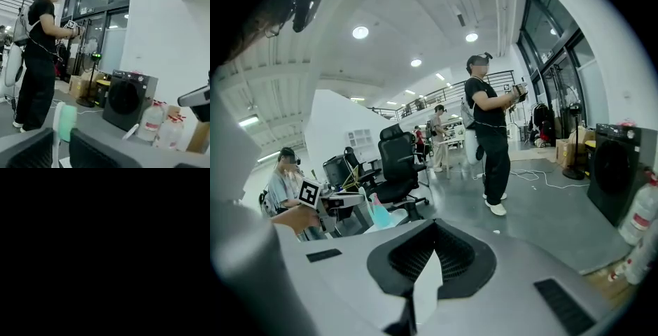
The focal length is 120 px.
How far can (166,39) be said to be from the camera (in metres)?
2.256

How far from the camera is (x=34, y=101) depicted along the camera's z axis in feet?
3.039

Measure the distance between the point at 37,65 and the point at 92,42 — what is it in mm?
3005

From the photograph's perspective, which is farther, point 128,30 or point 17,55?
point 128,30

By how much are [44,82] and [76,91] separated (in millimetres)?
1827

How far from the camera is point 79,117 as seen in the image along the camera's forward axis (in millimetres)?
1879

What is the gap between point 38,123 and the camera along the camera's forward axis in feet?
3.137

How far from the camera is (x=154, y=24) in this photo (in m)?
2.372

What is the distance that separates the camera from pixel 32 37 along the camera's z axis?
862 mm

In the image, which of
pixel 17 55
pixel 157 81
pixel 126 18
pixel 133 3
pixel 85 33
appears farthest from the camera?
pixel 85 33

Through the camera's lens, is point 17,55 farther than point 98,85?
No

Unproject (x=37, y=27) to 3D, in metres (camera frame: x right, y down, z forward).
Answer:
(-0.563, -0.500, 0.870)

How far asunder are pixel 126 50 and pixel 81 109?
1.579 meters

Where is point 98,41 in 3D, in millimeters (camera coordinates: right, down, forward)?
(-151, -1291, 3619)

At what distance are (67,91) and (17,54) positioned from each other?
2294 mm

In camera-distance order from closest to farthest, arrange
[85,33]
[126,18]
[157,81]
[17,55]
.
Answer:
1. [17,55]
2. [157,81]
3. [126,18]
4. [85,33]

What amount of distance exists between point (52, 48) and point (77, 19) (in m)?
3.836

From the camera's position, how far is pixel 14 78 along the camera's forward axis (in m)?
0.872

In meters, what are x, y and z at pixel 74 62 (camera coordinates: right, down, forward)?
(-1.032, -0.755, 4.084)

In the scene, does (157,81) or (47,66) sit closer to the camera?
(47,66)

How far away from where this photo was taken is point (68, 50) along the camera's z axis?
14.152 ft

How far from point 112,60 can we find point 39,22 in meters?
2.699

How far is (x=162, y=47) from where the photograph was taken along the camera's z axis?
231.8cm
